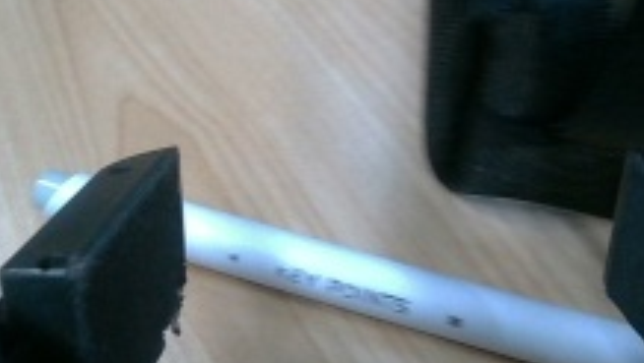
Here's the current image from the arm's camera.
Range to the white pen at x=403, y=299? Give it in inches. 5.2
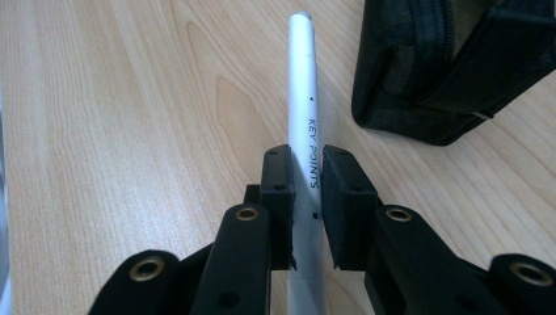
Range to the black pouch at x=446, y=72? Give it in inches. 3.9
